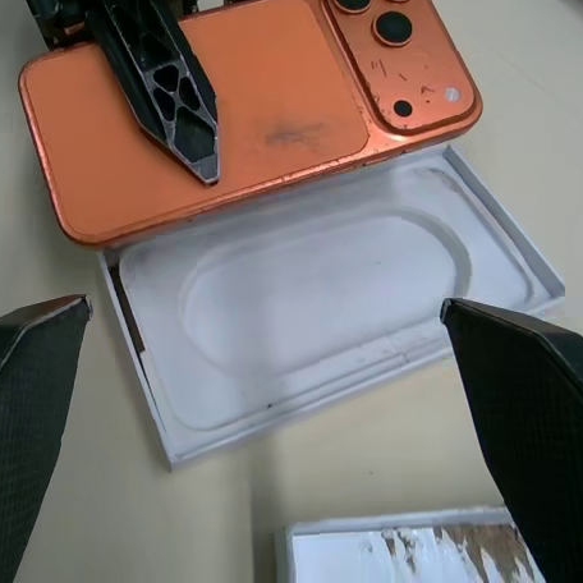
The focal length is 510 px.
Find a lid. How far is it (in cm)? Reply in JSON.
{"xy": [560, 422], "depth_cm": 6.6}
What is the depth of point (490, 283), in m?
0.214
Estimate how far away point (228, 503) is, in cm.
17.2
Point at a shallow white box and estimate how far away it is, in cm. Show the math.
Pixel: (265, 311)
Opposite edges: (134, 360), (515, 223)
Span in pixels = sqrt((515 - 134)^2 + (360 - 223)^2) = 405 px
Physical span ≈ 17.9 cm
Distance = focal length * physical span / span in pixels = 510 * 17.9 / 405 = 22.5 cm
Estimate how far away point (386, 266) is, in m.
0.218
